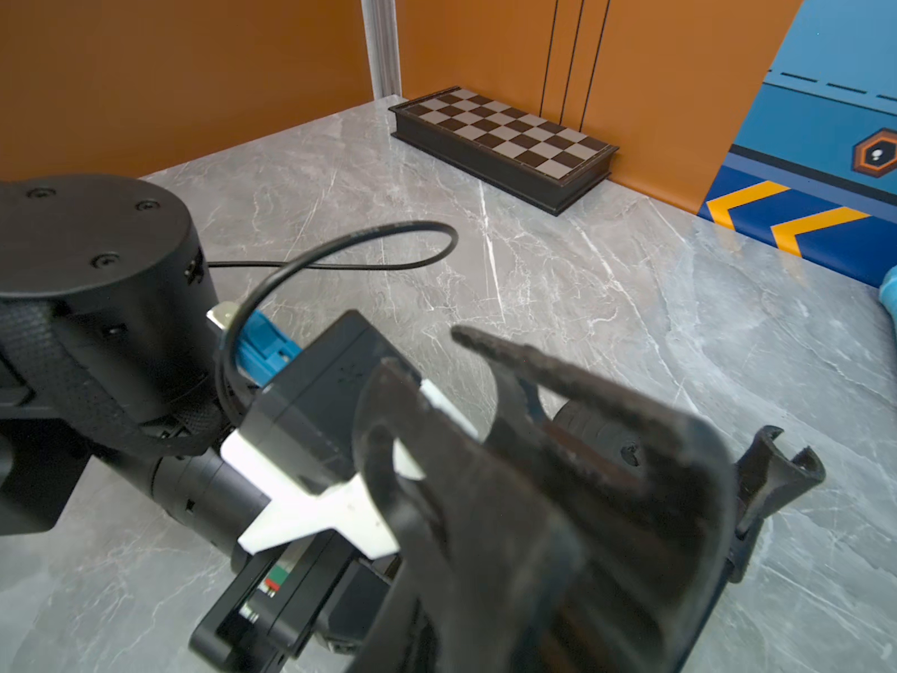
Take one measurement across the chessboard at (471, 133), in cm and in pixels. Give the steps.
True span ≈ 31.9 cm
Edges: (400, 104), (595, 184)
Span in the image = sqrt((595 - 400)^2 + (184 - 104)^2) = 211 px
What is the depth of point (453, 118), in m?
0.568
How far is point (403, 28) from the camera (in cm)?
67.3
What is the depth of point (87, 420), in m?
0.124
